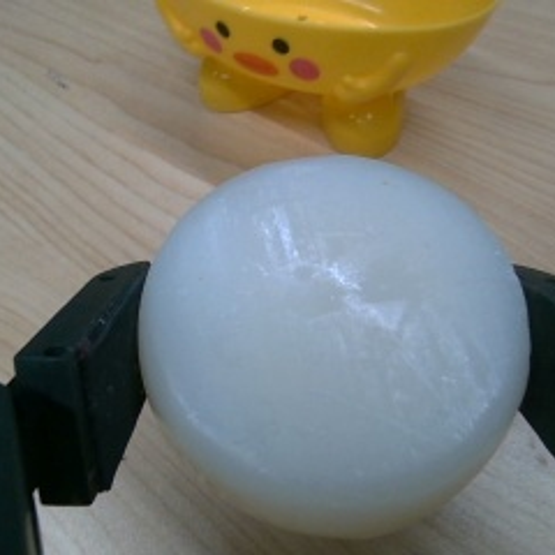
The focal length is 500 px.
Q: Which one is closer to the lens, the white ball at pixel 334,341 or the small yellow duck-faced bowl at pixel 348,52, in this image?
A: The white ball.
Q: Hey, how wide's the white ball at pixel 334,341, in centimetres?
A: 5.9 cm.
